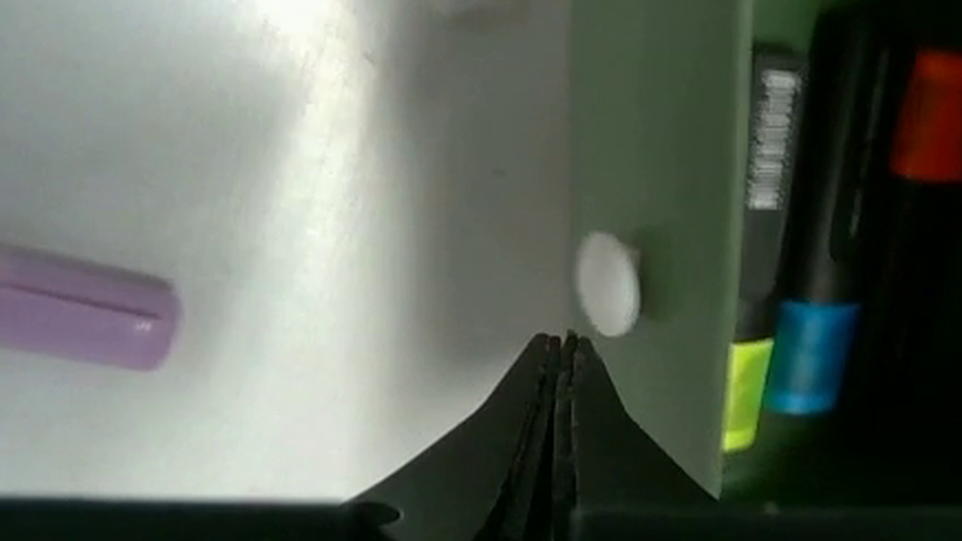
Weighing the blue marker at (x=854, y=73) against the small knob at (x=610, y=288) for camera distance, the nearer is the small knob.
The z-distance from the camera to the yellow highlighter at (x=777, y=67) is 20.1 cm.
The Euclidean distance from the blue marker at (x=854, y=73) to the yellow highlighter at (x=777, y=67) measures 2.5 cm.
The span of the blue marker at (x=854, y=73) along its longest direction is 10.5 cm.
